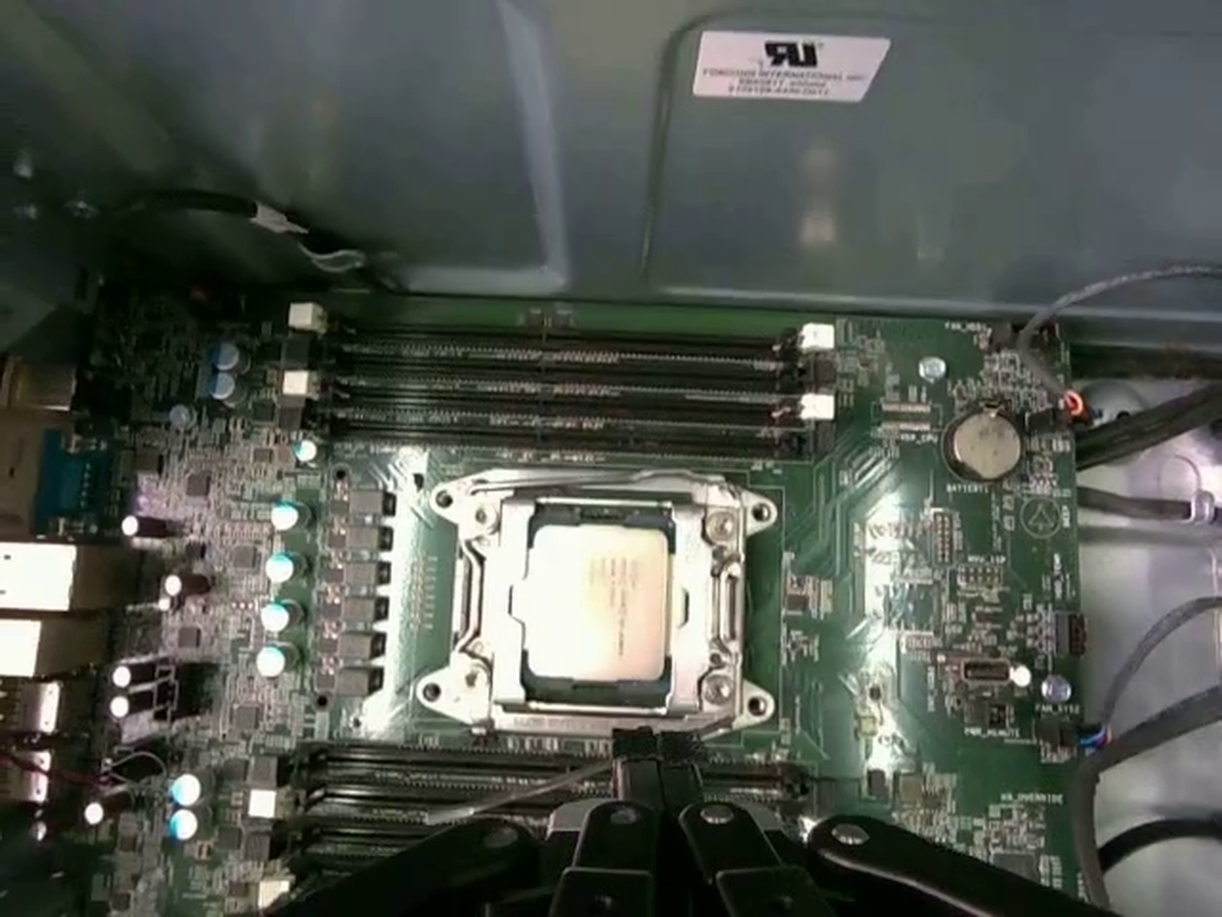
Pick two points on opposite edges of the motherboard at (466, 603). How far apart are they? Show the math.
Real span ≈ 28.2 cm
Edges: (125, 603), (1077, 603)
Span in the image = 1077 - 125 = 952 px
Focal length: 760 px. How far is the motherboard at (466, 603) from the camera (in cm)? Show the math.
Depth = focal length × real span / span in the image = 760 × 28.2 / 952 = 22.5 cm
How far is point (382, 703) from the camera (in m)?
0.218
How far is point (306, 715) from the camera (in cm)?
21.7
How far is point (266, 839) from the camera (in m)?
0.196
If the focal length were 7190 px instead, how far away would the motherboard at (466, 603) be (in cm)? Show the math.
Depth = focal length × real span / span in the image = 7190 × 28.2 / 952 = 213.0 cm
